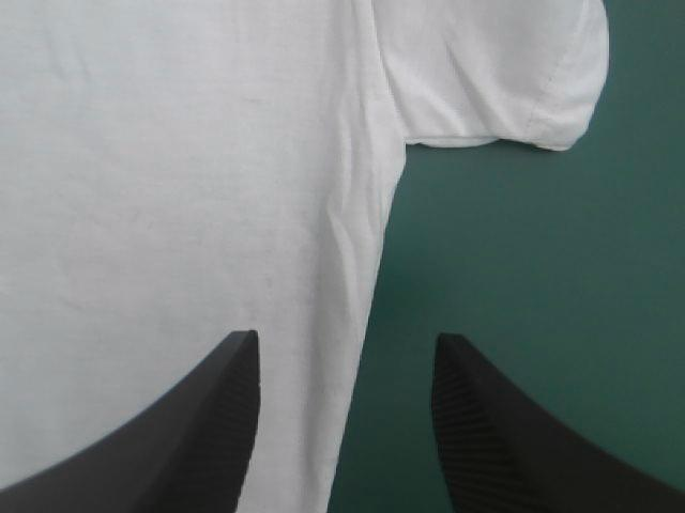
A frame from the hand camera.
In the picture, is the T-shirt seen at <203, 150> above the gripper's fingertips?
Yes.
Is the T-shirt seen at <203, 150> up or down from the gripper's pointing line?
Up.
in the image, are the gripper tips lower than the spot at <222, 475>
No.
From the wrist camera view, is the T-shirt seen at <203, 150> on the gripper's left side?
Yes
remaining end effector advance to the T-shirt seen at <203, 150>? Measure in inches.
3.2 inches forward.
